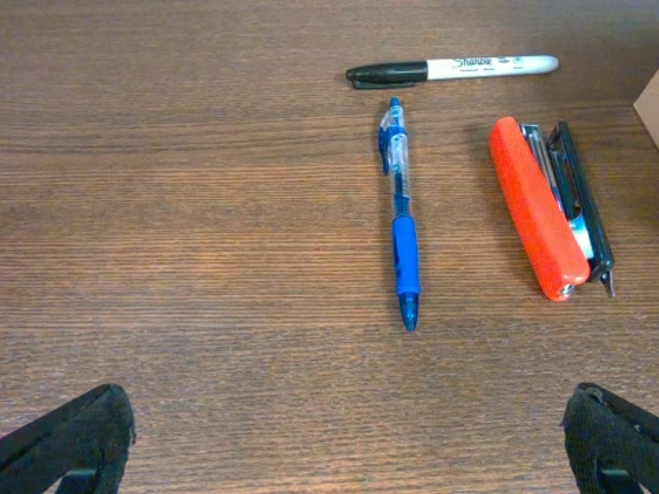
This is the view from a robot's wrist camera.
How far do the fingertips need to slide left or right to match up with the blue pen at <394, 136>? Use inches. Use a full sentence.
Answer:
Measured sideways from the fingers, the position of the blue pen at <394, 136> is 0.9 inches right.
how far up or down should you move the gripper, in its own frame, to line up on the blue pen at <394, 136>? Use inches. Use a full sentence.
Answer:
In the gripper frame, the vertical correction needed to align with the blue pen at <394, 136> is 0.7 inches up.
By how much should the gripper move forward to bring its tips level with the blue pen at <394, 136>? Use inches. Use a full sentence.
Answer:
Projected onto the approach axis, the distance from the fingertips to the blue pen at <394, 136> comes to 7.2 inches.
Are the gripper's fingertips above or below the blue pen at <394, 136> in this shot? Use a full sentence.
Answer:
In the shot, the gripper's fingertips are below the blue pen at <394, 136>.
